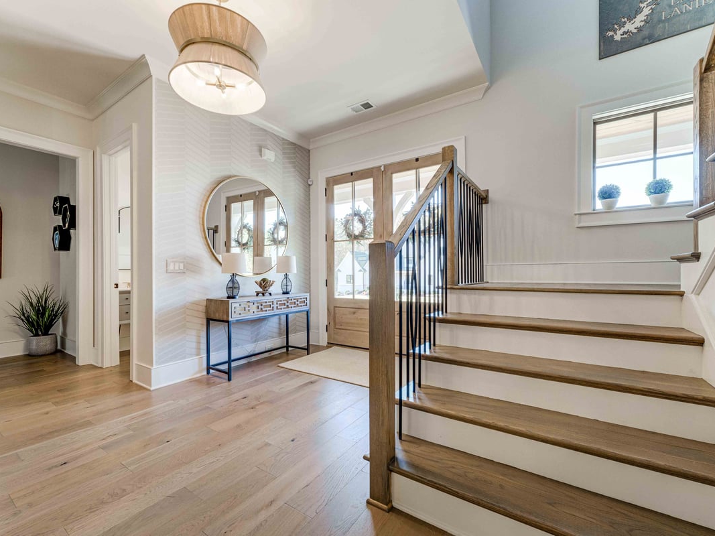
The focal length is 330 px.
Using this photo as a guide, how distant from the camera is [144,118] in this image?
3.14m

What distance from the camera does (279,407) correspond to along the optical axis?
2609 mm

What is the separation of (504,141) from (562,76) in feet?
2.35

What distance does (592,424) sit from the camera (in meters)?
1.43

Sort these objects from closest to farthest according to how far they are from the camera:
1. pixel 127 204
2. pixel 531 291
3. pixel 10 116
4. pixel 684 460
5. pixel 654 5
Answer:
pixel 684 460, pixel 531 291, pixel 654 5, pixel 10 116, pixel 127 204

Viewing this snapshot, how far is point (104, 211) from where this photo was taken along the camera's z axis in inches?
145

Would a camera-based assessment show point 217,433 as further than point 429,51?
No

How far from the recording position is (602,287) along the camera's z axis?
2.92m

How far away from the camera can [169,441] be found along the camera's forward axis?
82.5 inches

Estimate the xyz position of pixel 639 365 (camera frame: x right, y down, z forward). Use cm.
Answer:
(134, 46, 158)

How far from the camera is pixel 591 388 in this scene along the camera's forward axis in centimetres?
147

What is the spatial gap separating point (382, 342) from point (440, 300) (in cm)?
99

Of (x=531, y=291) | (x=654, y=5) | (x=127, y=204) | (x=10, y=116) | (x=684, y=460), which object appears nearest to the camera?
(x=684, y=460)

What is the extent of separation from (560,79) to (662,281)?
202 centimetres

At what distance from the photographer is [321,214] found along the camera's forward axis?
15.7 feet

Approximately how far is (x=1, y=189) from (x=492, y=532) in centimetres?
623

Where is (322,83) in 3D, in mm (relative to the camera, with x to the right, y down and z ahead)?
(-364, -1909, 3412)

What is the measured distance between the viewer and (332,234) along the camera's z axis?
4719 millimetres

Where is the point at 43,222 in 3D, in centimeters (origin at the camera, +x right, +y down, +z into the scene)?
(-436, -64, 456)

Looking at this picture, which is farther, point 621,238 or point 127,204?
point 127,204

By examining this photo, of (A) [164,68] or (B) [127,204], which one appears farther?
(B) [127,204]

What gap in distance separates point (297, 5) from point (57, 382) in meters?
4.01

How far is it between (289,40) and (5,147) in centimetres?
434
